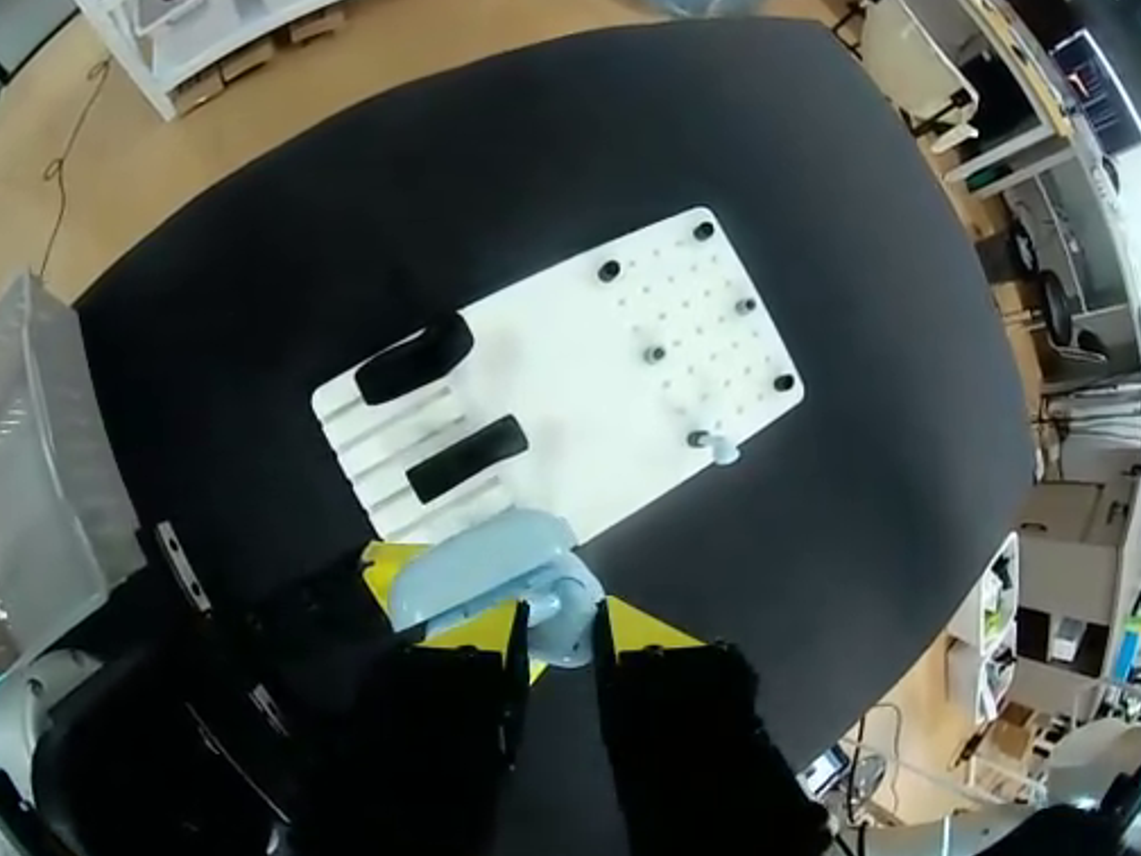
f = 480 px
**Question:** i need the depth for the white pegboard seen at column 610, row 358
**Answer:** It's about 11.5 inches away.

